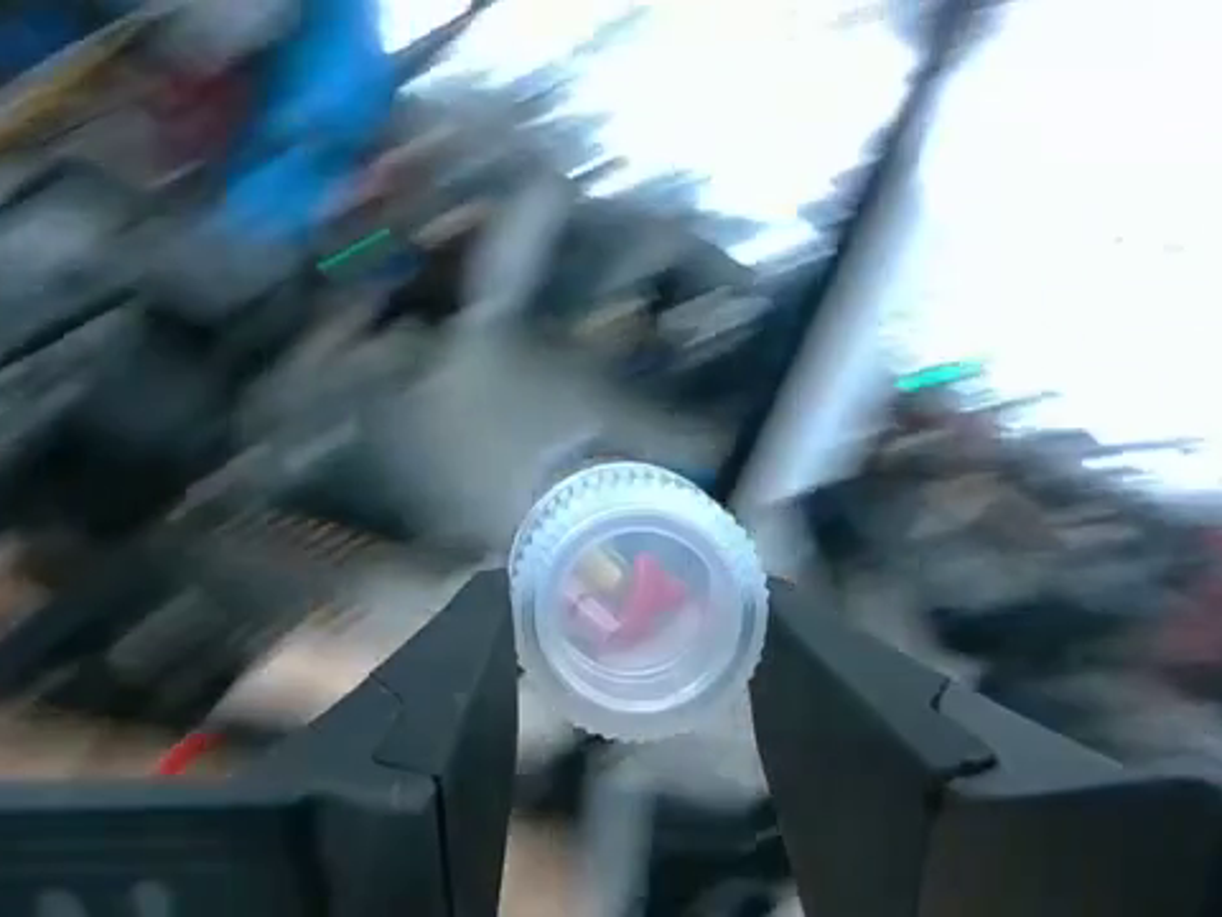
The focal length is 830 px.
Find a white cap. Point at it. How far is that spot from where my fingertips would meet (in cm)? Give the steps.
Where the fingertips would meet: pixel (636, 610), depth ≈ 11.0 cm
White cap: pixel (635, 564), depth ≈ 9.6 cm
Ahead = object depth − fingertip depth = 9.6 − 11.0 = -1.4 cm
Right of the fingertips ≈ -0.1 cm
Down from the fingertips ≈ -0.8 cm
Distance = √(ahead² + right² + down²) = √((-1.4)² + (-0.1)² + (-0.8)²) = 1.6 cm
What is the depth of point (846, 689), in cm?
7.4
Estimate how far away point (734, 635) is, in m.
0.095
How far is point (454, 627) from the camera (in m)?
0.088
